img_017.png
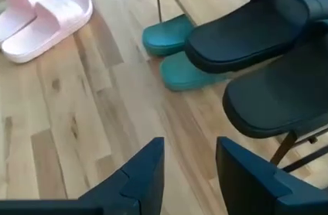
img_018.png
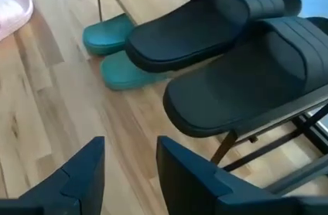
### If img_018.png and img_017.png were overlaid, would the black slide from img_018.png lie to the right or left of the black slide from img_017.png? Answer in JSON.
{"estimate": "left"}

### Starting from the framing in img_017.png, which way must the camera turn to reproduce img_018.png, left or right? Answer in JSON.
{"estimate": "right"}

